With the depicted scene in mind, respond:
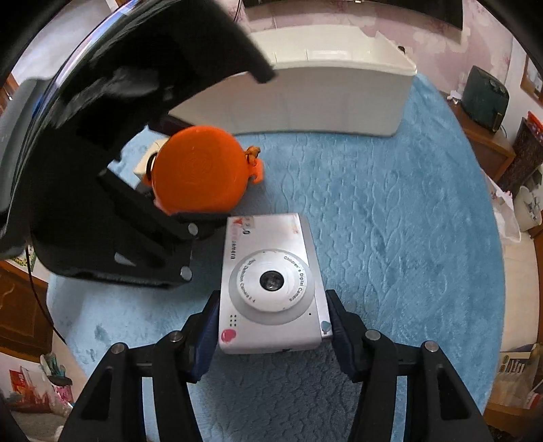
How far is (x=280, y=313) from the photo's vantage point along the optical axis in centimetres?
9.4

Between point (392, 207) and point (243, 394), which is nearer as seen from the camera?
point (243, 394)

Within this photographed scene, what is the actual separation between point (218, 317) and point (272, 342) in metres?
0.030

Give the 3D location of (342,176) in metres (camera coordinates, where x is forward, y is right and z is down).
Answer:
(0.170, 0.059, -0.056)

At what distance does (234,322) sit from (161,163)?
12.1 cm

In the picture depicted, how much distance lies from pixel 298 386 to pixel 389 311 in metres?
0.078

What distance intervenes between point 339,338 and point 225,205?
11.6cm

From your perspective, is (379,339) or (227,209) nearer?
(379,339)

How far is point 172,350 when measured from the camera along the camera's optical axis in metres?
0.067

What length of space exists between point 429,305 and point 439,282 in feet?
0.065

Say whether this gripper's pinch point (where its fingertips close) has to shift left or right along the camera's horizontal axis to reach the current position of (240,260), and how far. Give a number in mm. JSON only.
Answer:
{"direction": "left", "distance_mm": 20}

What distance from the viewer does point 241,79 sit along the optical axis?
0.147 m

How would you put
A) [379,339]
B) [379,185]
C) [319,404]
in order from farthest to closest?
1. [379,185]
2. [319,404]
3. [379,339]

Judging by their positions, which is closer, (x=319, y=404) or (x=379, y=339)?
(x=379, y=339)

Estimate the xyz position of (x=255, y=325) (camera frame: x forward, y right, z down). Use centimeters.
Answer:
(9.2, -0.9, 3.9)

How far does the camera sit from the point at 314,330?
91mm

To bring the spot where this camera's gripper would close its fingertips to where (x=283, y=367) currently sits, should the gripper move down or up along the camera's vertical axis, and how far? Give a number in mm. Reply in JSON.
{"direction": "down", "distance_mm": 47}

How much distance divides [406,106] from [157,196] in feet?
1.007

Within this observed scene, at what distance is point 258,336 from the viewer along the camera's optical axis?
0.089m

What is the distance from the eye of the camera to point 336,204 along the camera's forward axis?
160 mm

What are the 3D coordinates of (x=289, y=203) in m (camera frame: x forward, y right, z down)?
(0.169, 0.012, -0.031)

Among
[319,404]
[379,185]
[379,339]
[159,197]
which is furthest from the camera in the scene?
[379,185]

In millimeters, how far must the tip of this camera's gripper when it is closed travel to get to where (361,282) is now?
58

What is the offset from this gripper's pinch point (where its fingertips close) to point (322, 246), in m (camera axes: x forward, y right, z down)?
(0.020, 0.033, -0.032)

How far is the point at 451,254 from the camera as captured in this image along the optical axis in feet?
0.398

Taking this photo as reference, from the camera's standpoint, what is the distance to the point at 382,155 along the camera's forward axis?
0.560ft

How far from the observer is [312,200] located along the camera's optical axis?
0.166m
